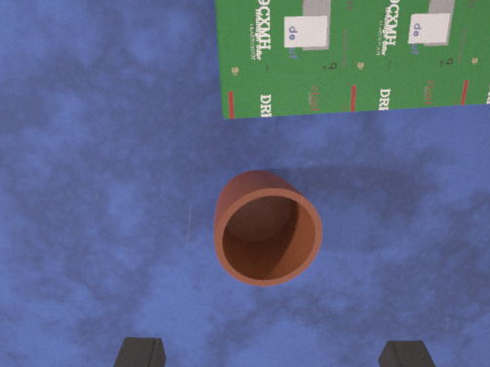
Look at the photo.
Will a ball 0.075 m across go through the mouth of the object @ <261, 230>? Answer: No
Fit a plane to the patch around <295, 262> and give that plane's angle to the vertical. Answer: Around 2 deg
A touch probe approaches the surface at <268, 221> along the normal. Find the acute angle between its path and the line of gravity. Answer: Around 0 deg
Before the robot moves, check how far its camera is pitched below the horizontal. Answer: Around 70 deg
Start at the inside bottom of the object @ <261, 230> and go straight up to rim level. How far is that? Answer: Around 0.032 m
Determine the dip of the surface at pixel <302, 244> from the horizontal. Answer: Around 87 deg
